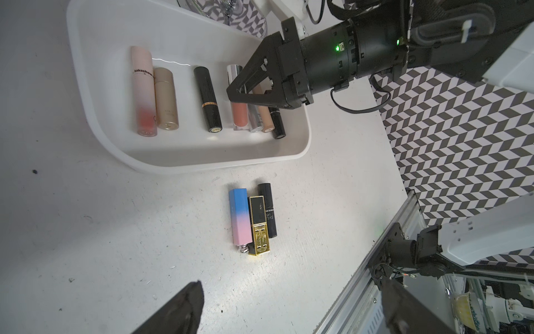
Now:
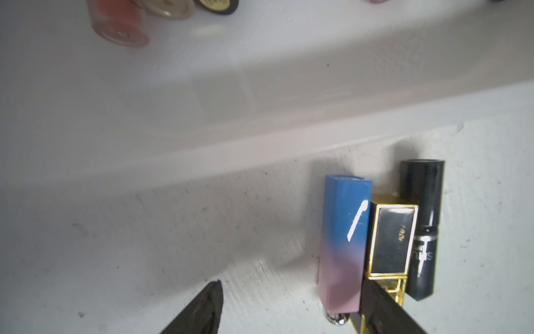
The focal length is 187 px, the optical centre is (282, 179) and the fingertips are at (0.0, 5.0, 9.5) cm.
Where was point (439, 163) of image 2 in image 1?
[268, 184]
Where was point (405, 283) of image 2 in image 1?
[266, 227]
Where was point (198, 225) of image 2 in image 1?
[165, 214]
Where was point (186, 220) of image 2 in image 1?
[159, 212]
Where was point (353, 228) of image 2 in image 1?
[242, 207]
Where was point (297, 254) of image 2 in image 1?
[217, 228]
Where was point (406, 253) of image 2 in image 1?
[264, 214]
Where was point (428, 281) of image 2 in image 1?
[274, 228]
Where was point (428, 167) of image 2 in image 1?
[265, 185]
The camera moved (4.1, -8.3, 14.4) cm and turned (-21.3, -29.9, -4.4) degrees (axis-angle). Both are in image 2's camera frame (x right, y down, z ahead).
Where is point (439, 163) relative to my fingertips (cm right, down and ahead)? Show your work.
Same point in image 1: (268, 184)
Lens distortion: small
Without the rotation = (268, 184) rotated by (21.3, 29.9, 4.4) degrees = (378, 110)
Shift in x = 378 - 439 = -61 px
Pixels from centre = 378 - 282 = 96 px
Depth = (focal length * move right - pixels from centre * move ahead) / shift = (187 * 4.1 - 96 * 14.4) / (-61) = (766.7 - 1382.4) / (-61) = -615.7 / (-61) = 10.1 cm
Right of the camera = (x - centre x) * depth / focal length = (439 - 282) * 10.1 / 187 = 8.5 cm
Down from the camera = (y - centre y) * depth / focal length = (163 - 179) * 10.1 / 187 = -0.9 cm
Offset = (right, down, depth) - fingertips = (8.5, -0.9, 10.1) - (0.0, 5.0, 9.5) = (8.5, -5.9, 0.6) cm
Is that point where the fingertips would close? no
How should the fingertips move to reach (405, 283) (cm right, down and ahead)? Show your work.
Same point in image 1: (266, 227)
Lens distortion: small
Without the rotation = (266, 227) rotated by (21.3, 29.9, 4.4) degrees = (368, 159)
Shift in y = 159 - 283 = -124 px
Pixels from centre = 159 - 179 = -20 px
Depth = (focal length * move down - pixels from centre * move ahead) / shift = (187 * (-8.3) - (-20) * 14.4) / (-124) = (-1552.1 - (-288)) / (-124) = -1264.1 / (-124) = 10.2 cm
Right of the camera ≈ 6.6 cm
Down from the camera ≈ 5.3 cm
Offset = (right, down, depth) - fingertips = (6.6, 5.3, 10.2) - (0.0, 5.0, 9.5) = (6.6, 0.3, 0.7) cm
Is that point where the fingertips would close? no
